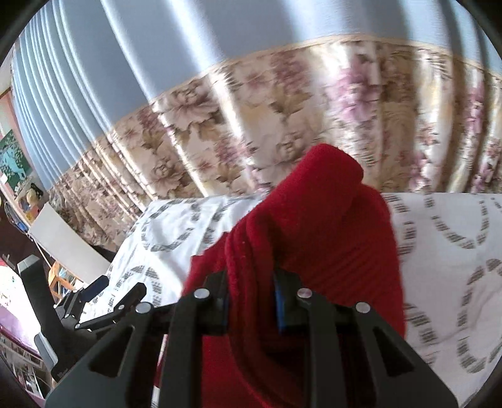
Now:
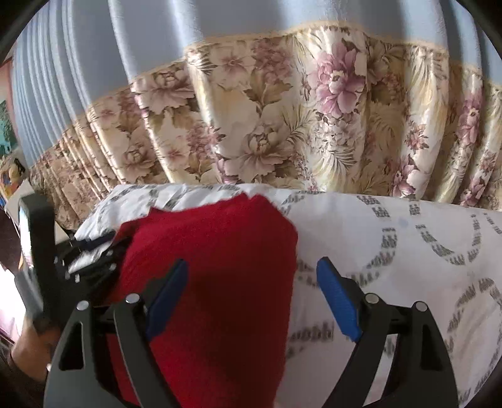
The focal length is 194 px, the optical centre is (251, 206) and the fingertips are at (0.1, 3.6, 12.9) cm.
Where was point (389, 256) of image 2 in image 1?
[409, 247]
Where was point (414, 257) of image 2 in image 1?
[431, 245]
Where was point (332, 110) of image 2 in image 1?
[352, 119]
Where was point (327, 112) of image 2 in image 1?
[348, 121]
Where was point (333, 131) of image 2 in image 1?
[355, 137]
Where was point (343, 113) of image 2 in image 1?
[363, 121]
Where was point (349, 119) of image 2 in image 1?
[369, 126]
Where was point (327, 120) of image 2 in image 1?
[349, 128]
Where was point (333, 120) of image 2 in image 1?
[354, 127]
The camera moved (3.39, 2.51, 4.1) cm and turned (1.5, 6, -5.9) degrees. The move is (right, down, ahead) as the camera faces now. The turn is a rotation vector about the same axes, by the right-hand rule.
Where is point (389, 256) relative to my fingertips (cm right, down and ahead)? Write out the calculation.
In image 1: (409, 247)
Lens distortion: too large to triangulate
Estimated depth ~ 17.6 cm
Right of the camera ~ 15.9 cm
Down from the camera ~ 5.8 cm
Offset = (right, down, depth) - fingertips = (15.9, 5.8, 17.6) - (0.1, 3.6, 12.9) = (15.8, 2.2, 4.7) cm
Is that point where the fingertips would close? no
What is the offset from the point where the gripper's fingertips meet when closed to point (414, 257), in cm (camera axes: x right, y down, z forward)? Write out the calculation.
In image 1: (431, 245)
Lens distortion: too large to triangulate
Estimated depth ~ 16.4 cm
Right of the camera ~ 19.5 cm
Down from the camera ~ 6.1 cm
Offset = (right, down, depth) - fingertips = (19.5, 6.1, 16.4) - (0.1, 3.6, 12.9) = (19.4, 2.5, 3.5) cm
Is that point where the fingertips would close? no
